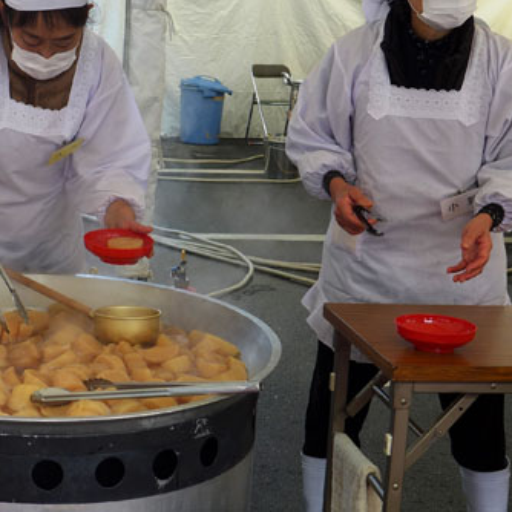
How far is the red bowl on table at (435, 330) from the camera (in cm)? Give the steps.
Edges: (396, 328), (475, 335)
Actual size ≈ 15.9 cm
Apparent size = √((475 - 396)² + (335 - 328)²) = 79 px
Focal length ≈ 900 px
Depth = focal length × actual size / apparent size = 900 × 15.9 / 79 = 181.1 cm
